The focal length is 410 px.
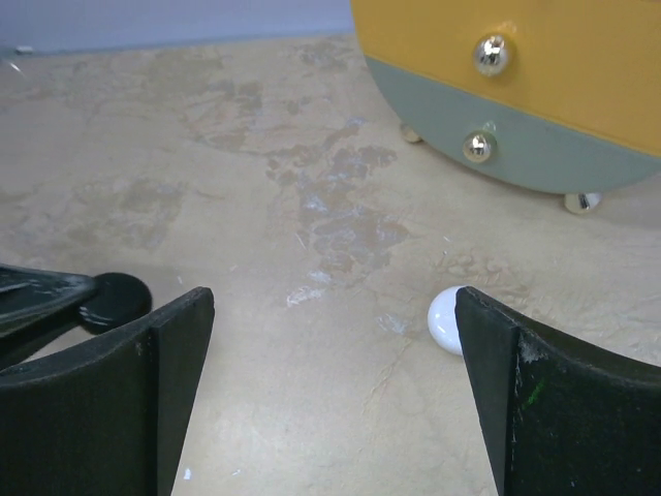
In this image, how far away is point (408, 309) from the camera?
31.1 centimetres

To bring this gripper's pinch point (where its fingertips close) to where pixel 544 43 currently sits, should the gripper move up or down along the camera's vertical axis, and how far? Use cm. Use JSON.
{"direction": "up", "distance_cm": 12.7}

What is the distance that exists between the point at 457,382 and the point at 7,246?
1.521 feet

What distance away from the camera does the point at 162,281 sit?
1.197ft

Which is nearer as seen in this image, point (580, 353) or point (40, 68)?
point (580, 353)

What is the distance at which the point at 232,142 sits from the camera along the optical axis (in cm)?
42.8

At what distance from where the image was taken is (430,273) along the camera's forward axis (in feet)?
1.051

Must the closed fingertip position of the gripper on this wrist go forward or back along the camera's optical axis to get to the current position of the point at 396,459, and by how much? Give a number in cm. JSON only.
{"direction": "forward", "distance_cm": 11.7}

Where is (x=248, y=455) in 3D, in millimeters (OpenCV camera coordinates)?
(-63, 143, 285)

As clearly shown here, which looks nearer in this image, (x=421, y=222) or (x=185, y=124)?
(x=421, y=222)

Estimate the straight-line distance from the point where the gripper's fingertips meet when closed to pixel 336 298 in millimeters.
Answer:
178

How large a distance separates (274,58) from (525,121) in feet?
1.082

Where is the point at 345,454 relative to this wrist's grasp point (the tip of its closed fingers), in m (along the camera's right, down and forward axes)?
(0.007, 0.120, 0.124)

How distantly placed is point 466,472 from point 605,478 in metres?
0.213

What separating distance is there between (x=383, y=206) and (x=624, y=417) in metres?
0.302

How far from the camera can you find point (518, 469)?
99 millimetres

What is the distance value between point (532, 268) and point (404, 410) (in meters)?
0.144

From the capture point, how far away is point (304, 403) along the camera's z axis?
29.4 centimetres

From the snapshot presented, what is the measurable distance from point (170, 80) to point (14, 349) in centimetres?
37.7

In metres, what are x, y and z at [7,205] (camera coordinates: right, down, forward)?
(-0.372, -0.054, 0.452)

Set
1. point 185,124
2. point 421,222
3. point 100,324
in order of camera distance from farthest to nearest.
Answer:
point 185,124
point 421,222
point 100,324

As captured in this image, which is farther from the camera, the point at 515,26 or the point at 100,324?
the point at 100,324

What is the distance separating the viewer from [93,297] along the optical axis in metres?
0.267

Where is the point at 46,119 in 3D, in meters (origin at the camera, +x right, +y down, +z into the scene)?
(-0.372, -0.171, 0.512)

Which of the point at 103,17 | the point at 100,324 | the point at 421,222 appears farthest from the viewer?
the point at 103,17

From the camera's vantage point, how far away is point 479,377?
0.124m

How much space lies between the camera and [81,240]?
0.407 metres
